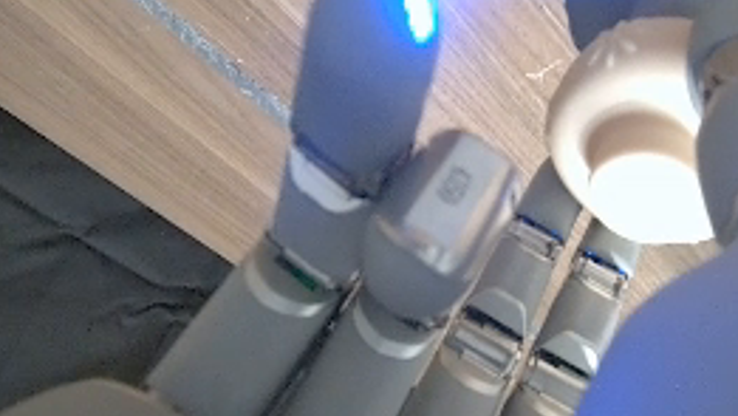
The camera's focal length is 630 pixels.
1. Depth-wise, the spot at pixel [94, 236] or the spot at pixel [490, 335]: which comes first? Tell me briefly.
The spot at pixel [490, 335].
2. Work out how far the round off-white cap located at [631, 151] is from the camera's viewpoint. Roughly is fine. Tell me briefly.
Looks like 118mm.
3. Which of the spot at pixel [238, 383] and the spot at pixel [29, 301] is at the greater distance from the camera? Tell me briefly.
the spot at pixel [29, 301]
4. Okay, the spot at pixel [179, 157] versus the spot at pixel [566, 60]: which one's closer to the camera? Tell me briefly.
Closer: the spot at pixel [566, 60]
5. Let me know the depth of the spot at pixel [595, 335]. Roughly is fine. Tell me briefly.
Estimated at 127mm.
